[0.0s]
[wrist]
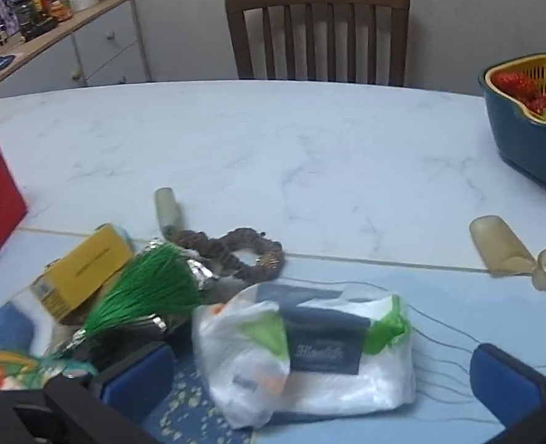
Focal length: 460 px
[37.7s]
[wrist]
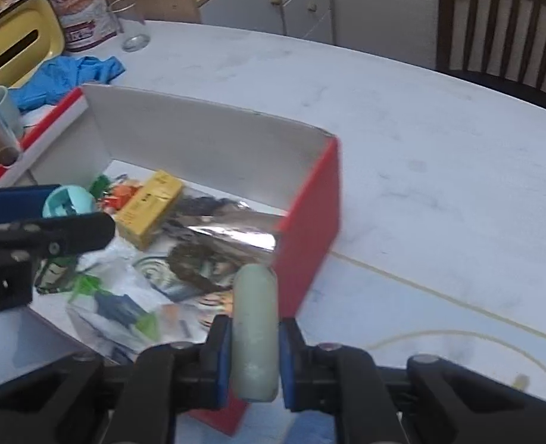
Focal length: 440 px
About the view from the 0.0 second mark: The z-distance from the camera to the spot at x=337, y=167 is 16.2 in.
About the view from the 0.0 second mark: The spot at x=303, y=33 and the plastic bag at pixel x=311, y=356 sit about 41.9 in from each other.
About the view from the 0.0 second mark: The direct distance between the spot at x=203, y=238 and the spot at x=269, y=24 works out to 38.2 in.
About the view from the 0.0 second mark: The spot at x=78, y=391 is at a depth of 3.2 in.
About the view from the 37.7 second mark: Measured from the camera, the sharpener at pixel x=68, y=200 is 8.7 in away.
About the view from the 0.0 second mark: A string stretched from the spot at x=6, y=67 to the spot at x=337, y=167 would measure 30.9 in.
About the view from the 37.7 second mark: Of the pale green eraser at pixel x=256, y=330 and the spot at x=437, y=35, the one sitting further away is the spot at x=437, y=35.
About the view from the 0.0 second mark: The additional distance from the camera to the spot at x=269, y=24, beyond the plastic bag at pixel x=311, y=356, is 34.9 in.
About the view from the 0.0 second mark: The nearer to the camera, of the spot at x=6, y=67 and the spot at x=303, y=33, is the spot at x=6, y=67.
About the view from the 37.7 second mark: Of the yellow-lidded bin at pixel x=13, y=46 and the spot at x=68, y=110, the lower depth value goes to the spot at x=68, y=110.
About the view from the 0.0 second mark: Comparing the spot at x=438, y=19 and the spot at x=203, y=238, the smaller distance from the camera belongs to the spot at x=203, y=238.
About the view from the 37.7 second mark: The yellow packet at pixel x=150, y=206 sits 15.7 in from the camera.
